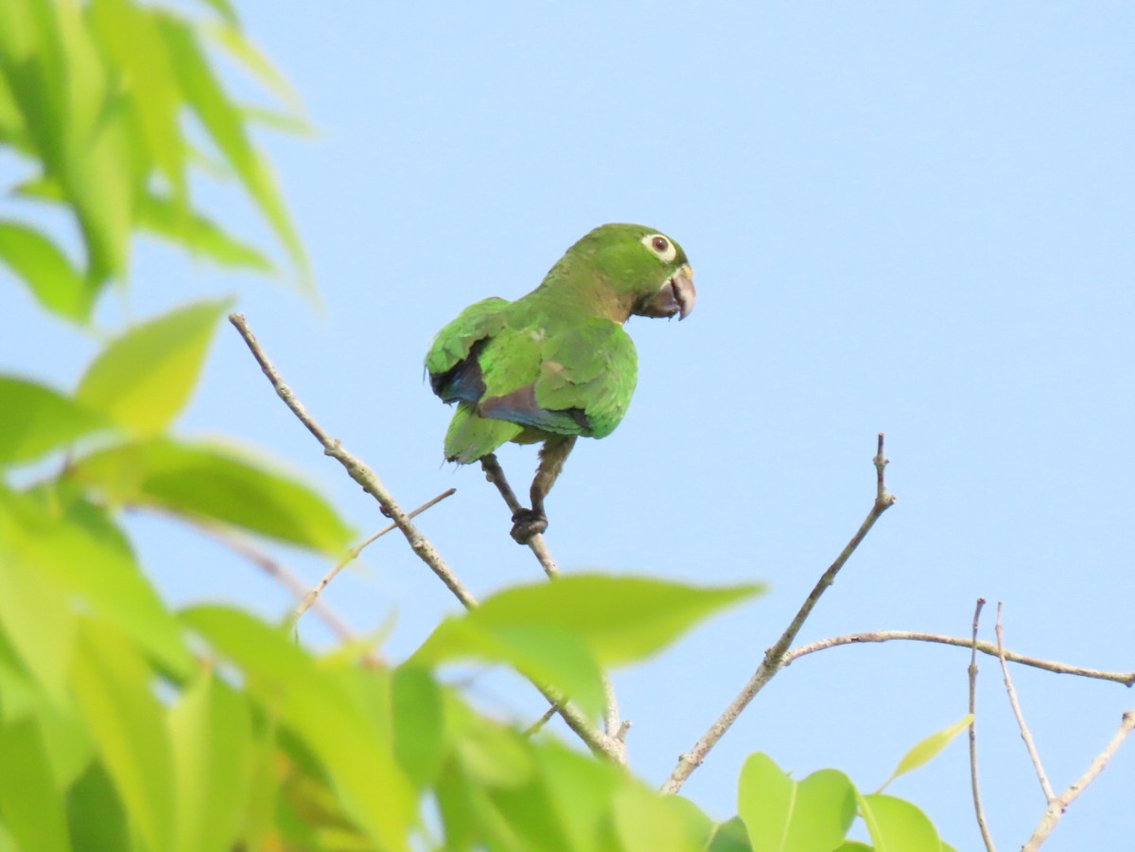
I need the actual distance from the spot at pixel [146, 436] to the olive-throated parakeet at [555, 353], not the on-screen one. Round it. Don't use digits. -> sixty-five centimetres
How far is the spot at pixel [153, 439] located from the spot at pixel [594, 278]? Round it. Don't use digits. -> eighty-three centimetres
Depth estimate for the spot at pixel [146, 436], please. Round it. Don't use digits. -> forty-three centimetres
